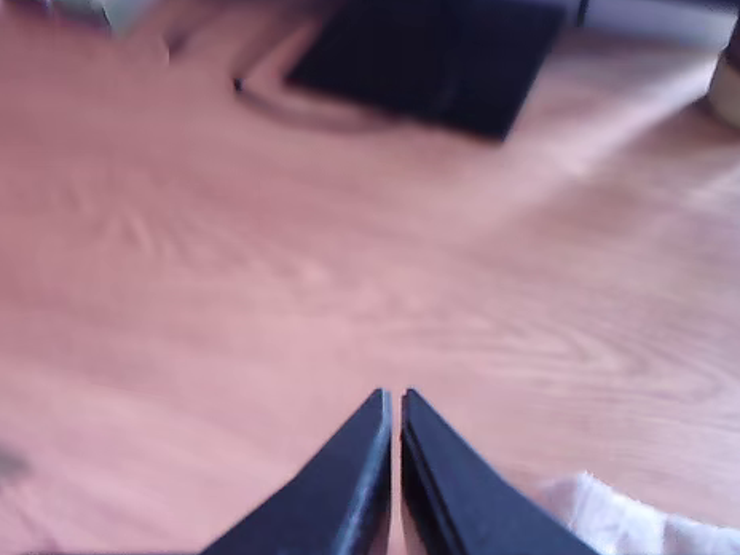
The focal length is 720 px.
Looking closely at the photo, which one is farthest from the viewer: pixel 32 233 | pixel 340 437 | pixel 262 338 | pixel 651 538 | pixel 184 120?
pixel 184 120

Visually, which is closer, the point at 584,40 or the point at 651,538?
the point at 651,538

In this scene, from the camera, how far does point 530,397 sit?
1.238ft

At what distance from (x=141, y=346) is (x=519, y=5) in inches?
15.98

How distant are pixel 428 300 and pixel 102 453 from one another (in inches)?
7.52

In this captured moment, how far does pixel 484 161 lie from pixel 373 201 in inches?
3.28

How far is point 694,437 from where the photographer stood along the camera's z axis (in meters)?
0.359

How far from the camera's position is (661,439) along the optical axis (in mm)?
359

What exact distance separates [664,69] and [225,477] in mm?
433

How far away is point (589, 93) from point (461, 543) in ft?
1.655

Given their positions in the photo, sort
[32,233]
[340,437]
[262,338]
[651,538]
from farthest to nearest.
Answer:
[32,233] > [262,338] > [651,538] > [340,437]

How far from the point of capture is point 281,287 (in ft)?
1.412

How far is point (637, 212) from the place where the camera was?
455 millimetres

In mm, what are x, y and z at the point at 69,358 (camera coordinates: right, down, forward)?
(-166, 44, 406)

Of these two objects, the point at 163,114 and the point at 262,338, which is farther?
the point at 163,114

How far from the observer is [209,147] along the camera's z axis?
1.675 feet

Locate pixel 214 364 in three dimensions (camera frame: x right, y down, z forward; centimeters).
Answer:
(-8.5, 4.8, 40.0)

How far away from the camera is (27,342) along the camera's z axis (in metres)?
0.414

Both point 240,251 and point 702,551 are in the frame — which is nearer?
point 702,551

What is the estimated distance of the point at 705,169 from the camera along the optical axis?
476mm

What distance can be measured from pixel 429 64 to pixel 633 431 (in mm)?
313

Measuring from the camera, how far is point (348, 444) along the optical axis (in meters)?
0.107

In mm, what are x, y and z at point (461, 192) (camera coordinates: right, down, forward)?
(61, -56, 474)
